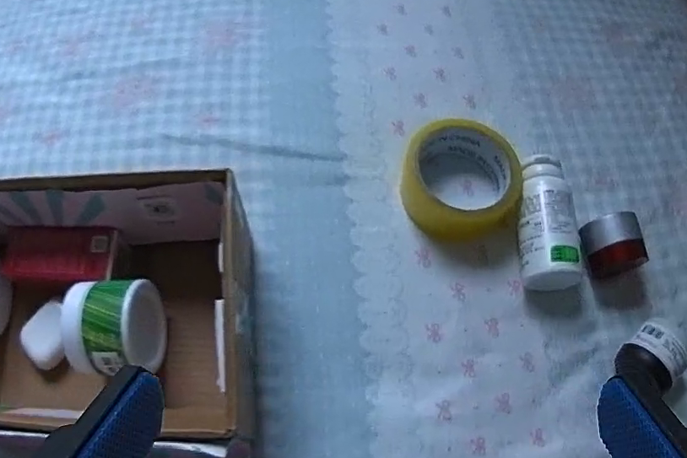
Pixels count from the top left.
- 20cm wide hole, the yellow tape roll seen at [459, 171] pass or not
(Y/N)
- Y
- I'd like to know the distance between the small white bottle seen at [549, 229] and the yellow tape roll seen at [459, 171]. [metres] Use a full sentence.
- Between the small white bottle seen at [549, 229] and the yellow tape roll seen at [459, 171], the distance is 0.098m.
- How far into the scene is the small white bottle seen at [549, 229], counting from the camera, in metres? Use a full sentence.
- In this image, the depth of the small white bottle seen at [549, 229] is roughly 0.378m.
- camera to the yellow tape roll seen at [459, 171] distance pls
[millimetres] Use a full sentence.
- In this image, the depth of the yellow tape roll seen at [459, 171] is roughly 439mm.
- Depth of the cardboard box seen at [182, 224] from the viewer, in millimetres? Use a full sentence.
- The cardboard box seen at [182, 224] appears at a camera distance of 361mm.
